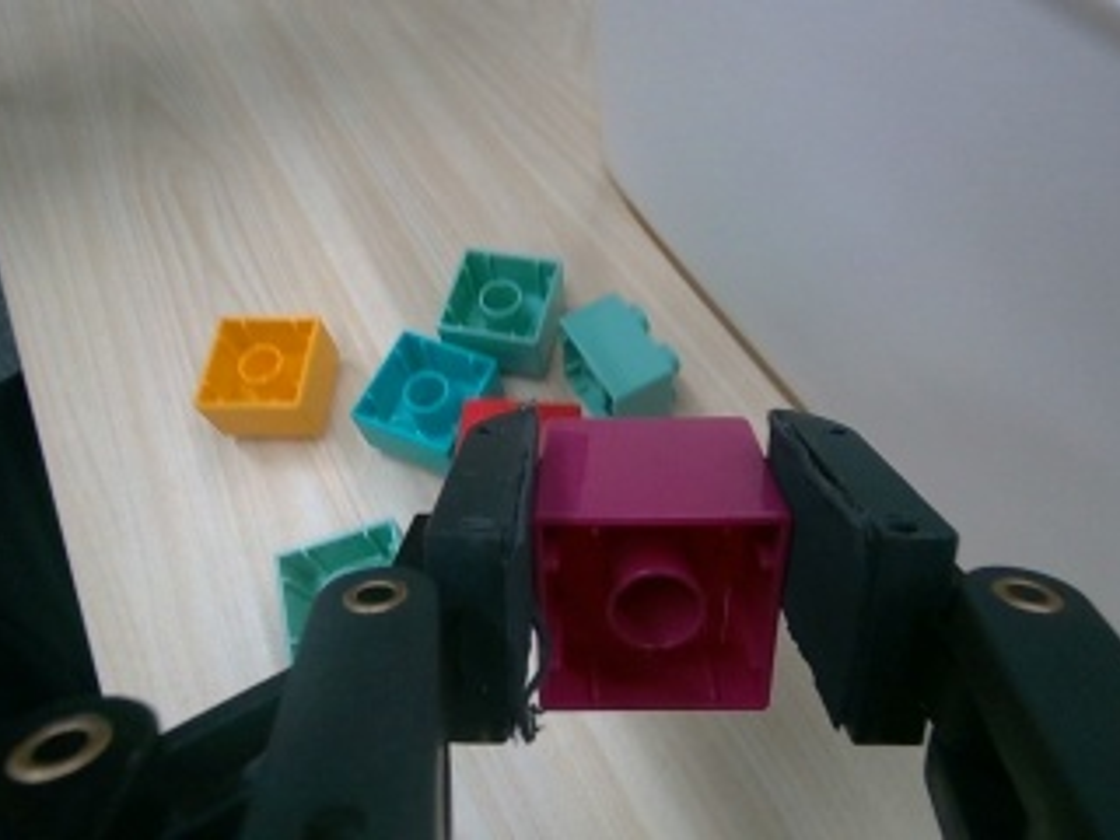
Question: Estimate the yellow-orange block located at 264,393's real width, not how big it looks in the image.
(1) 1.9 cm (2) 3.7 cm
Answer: 2

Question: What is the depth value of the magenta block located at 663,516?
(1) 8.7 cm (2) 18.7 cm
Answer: 1

